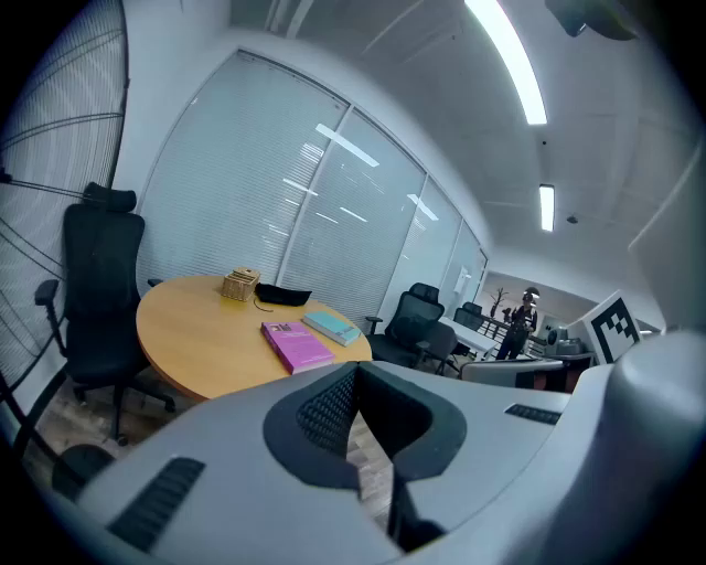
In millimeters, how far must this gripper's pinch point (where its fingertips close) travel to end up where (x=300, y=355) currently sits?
407

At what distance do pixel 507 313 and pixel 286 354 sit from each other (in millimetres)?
4345

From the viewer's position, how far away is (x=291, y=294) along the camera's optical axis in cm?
95.0

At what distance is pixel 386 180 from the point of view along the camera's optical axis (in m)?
1.394

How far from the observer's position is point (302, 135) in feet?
3.067

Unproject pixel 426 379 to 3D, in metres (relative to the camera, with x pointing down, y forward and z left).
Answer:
(0.052, 0.078, -0.039)

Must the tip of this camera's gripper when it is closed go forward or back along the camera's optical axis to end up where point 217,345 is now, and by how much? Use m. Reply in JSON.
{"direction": "forward", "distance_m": 0.255}

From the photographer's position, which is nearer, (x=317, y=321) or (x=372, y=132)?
(x=317, y=321)

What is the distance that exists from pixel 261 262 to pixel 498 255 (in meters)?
4.801

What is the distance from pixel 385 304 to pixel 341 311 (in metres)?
0.534

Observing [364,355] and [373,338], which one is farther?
[373,338]

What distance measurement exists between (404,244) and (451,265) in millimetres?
1249

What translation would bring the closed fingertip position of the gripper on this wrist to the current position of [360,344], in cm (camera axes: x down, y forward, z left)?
(22.8, 60.7, -1.9)

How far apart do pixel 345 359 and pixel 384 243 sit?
1238 mm

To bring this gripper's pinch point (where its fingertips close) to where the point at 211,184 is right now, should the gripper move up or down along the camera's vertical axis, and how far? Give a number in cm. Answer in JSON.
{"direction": "up", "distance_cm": 65.4}

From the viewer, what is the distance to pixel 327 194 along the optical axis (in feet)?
3.820

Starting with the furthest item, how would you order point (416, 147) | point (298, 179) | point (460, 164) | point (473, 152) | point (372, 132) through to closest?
point (460, 164)
point (473, 152)
point (416, 147)
point (372, 132)
point (298, 179)

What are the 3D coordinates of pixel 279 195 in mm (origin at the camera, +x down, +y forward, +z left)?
(-584, 998, 502)

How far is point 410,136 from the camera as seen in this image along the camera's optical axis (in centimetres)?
140.8

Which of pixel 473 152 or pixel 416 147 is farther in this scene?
pixel 473 152

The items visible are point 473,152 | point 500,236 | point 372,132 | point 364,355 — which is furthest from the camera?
point 500,236

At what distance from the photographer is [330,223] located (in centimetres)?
124.4

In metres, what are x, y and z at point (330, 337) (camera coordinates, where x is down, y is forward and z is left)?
(0.233, 0.679, 0.100)

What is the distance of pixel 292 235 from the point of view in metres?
1.121

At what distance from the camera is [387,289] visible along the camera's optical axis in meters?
1.748

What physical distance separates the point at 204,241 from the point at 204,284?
37.8 centimetres

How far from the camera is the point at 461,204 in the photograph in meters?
2.178
